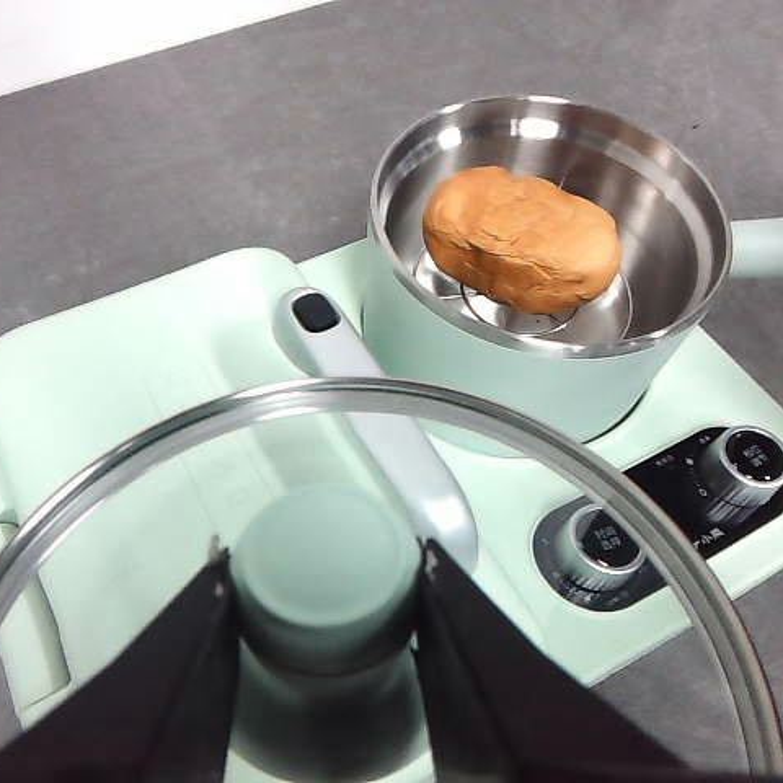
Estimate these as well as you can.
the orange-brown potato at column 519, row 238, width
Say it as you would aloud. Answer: Six centimetres
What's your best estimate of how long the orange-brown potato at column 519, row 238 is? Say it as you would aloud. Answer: Nine centimetres
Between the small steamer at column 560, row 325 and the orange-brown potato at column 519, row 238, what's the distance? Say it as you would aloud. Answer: Six centimetres
